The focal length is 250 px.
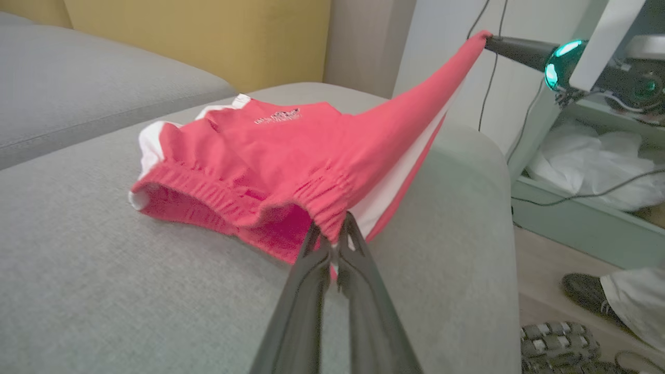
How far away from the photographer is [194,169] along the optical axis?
0.171 metres

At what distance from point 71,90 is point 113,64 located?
0.197 m

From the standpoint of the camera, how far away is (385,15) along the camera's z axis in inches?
29.20

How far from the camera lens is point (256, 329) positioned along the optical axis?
146 mm

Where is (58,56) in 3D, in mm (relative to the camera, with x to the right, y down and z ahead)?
(-728, -375, 623)

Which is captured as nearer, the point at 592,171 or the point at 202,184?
the point at 202,184

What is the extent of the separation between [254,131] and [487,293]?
0.270 meters

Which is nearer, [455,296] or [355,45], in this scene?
[455,296]

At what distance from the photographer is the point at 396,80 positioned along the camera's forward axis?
102.7cm

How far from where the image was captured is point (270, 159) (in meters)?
0.236

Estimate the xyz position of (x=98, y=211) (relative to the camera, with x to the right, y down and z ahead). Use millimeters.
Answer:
(-187, 11, 196)

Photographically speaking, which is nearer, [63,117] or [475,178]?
[475,178]

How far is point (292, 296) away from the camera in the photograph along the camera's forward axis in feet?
0.214

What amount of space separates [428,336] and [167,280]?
0.564 ft

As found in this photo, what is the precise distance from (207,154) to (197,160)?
0.043ft

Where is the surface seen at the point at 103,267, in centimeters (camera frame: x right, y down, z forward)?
(-14.8, 4.5, 15.8)

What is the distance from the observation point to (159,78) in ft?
1.874

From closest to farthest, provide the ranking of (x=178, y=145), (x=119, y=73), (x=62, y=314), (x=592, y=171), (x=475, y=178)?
(x=62, y=314)
(x=178, y=145)
(x=475, y=178)
(x=119, y=73)
(x=592, y=171)

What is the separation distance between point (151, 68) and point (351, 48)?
586 mm

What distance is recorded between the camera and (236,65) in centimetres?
68.4

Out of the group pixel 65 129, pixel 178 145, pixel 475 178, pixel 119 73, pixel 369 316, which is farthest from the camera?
pixel 119 73

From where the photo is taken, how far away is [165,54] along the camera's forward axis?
79.2cm

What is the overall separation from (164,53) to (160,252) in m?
0.903
